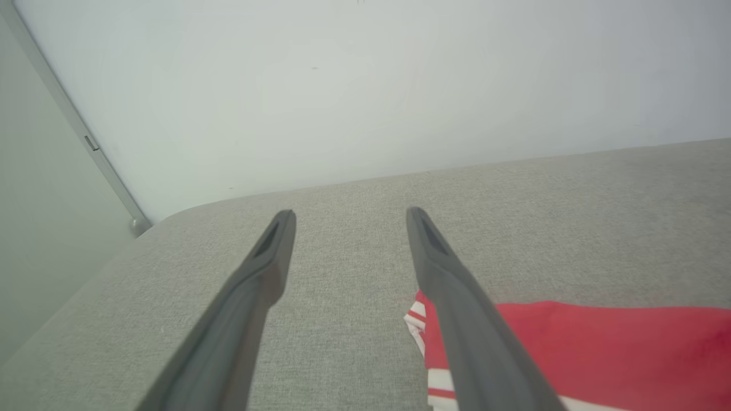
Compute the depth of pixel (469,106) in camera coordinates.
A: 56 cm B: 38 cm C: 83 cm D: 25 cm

A

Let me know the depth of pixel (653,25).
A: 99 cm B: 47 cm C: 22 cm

B

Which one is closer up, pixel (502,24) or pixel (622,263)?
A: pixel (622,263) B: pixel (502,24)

A

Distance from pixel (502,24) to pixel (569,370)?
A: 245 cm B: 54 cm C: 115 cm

B

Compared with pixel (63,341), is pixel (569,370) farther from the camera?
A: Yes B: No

B

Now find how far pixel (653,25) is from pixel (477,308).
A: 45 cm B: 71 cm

B

